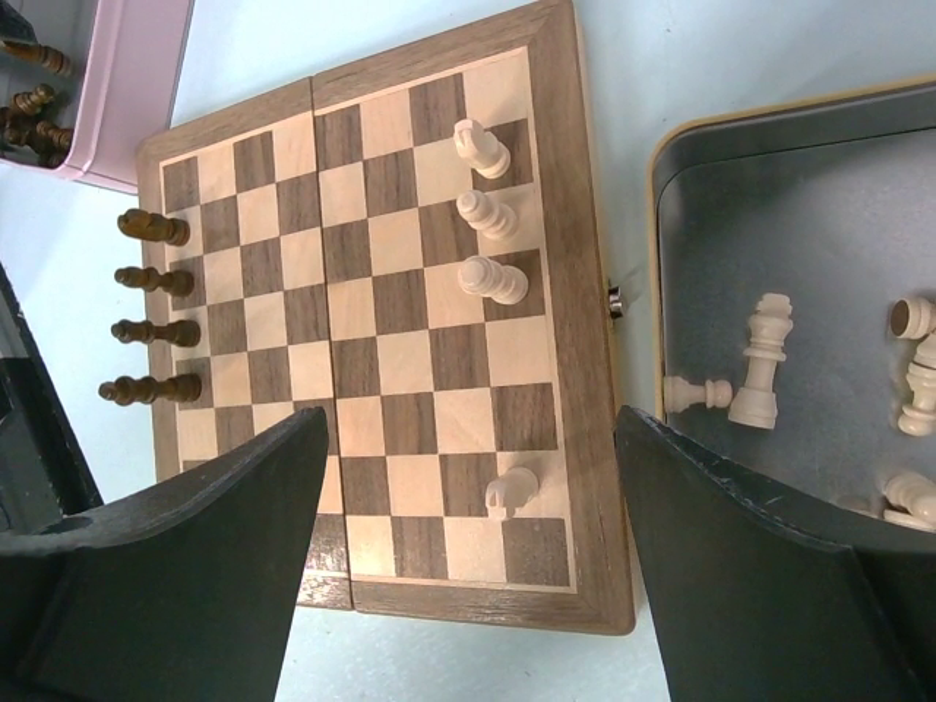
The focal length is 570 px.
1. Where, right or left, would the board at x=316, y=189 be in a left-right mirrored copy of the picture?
right
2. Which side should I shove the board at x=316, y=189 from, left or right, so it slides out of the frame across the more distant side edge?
left
